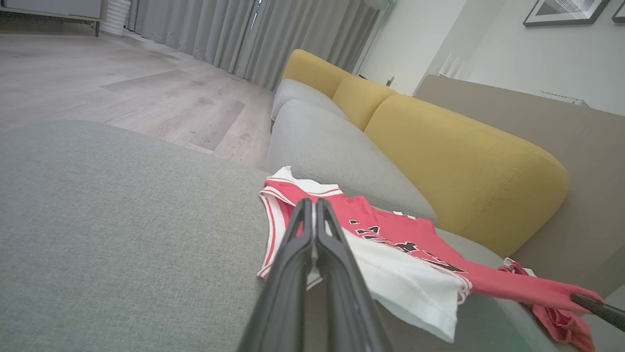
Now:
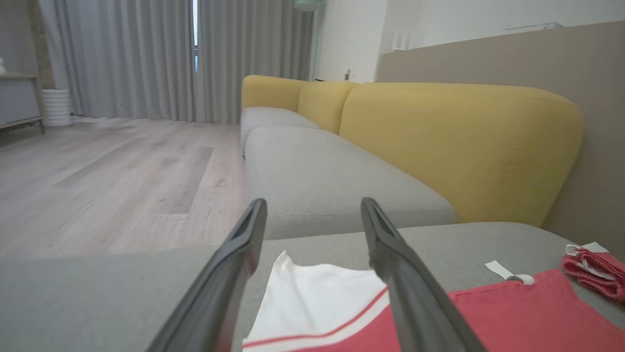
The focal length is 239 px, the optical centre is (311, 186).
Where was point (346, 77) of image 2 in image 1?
[388, 83]
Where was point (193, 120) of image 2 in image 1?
[232, 72]
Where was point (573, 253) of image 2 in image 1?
[508, 264]
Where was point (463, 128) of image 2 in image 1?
[470, 160]
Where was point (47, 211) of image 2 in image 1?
[95, 106]
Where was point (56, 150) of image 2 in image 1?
[106, 55]
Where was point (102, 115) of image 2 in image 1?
[151, 37]
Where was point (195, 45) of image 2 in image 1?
[259, 2]
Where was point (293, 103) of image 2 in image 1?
[331, 90]
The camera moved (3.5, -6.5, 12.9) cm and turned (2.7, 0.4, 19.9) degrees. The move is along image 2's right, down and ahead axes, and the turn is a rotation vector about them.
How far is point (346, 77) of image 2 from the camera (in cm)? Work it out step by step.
In image 1: (388, 83)
Lens distortion: small
Corrected for the turn = (388, 83) rotated by (-2.7, -0.4, -19.9) degrees = (348, 77)
Shift in x = 348 - 346 = 2 px, too small to triangulate
Estimated depth ≈ 220.9 cm
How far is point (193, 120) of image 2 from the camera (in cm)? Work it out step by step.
In image 1: (232, 72)
Lens distortion: small
Corrected for the turn = (232, 72) rotated by (-2.7, -0.4, -19.9) degrees = (200, 118)
Shift in x = 200 - 193 = 7 px, too small to triangulate
Estimated depth ≈ 323.5 cm
